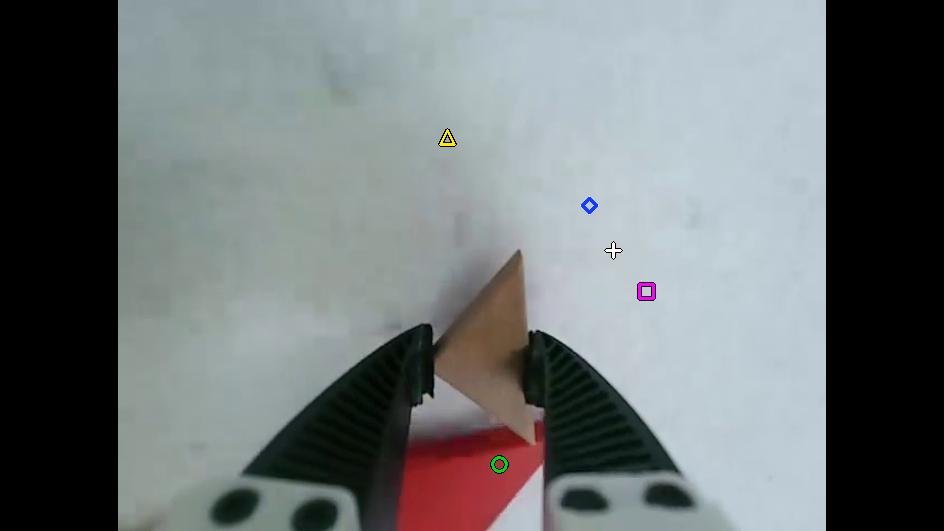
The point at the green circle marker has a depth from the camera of 0.130 m.
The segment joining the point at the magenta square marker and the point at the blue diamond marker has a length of 0.027 m.
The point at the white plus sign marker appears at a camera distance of 0.119 m.
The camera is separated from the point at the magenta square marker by 0.122 m.
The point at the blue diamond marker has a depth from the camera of 0.115 m.
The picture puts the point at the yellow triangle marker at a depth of 0.110 m.
